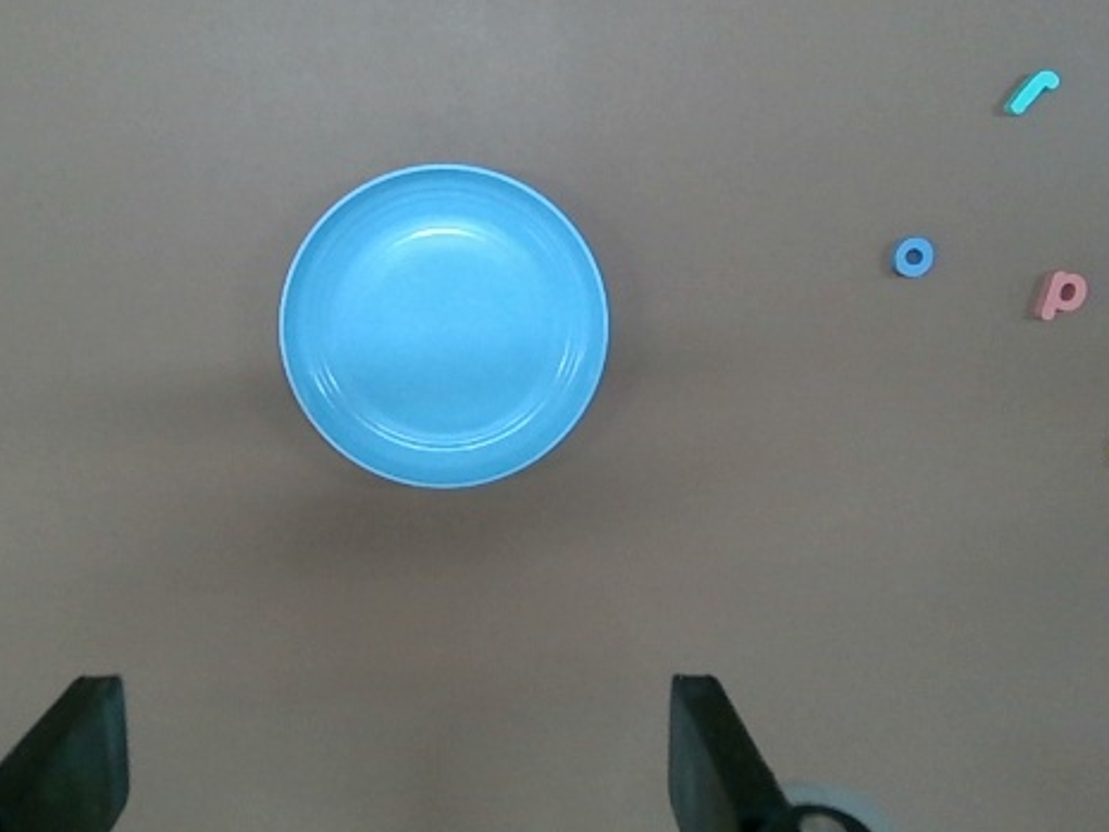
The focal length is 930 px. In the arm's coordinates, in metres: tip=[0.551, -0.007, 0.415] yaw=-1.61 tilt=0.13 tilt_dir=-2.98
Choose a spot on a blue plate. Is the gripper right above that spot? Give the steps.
Blue plate: pixel (444, 327)
Going straight down, the gripper lands at: (424, 306)
Gap right in the picture ≈ 0.013 m
Gap up in the picture ≈ -0.014 m
Picture right, in the arm's axes = (cos(yaw), sin(yaw)) = (cos(-1.61), sin(-1.61)) = (-0.039, -0.999)
Picture up, in the arm's axes = (-sin(yaw), cos(yaw)) = (0.999, -0.039)
Move = gap right × picture right + gap up × picture up = 0.013 × (-0.039, -0.999) + (-0.014) × (0.999, -0.039) = (-0.014, -0.012) m
Target = tip + move = (0.551, -0.007) + (-0.014, -0.012) = (0.537, -0.019) m
Distance to move = √((-0.014)² + (-0.012)²) = 0.018 m
Lined up (within 0.02 m)? 0.018 < 0.02, so yes
